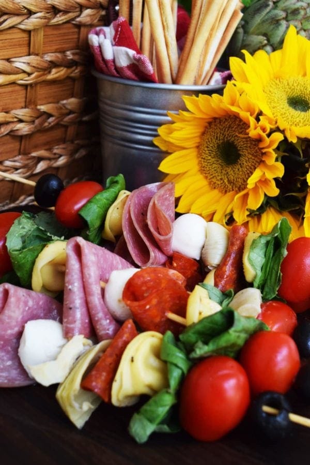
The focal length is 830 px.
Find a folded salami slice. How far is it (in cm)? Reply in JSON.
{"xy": [89, 289], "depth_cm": 44.3}
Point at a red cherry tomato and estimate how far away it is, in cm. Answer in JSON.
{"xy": [214, 398], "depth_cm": 39.1}
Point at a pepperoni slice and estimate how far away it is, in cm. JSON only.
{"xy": [109, 363], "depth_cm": 41.3}
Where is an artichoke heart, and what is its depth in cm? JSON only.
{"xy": [73, 390], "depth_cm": 40.3}
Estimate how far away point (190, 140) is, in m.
0.571
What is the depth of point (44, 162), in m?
0.638
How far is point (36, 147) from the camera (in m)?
0.629
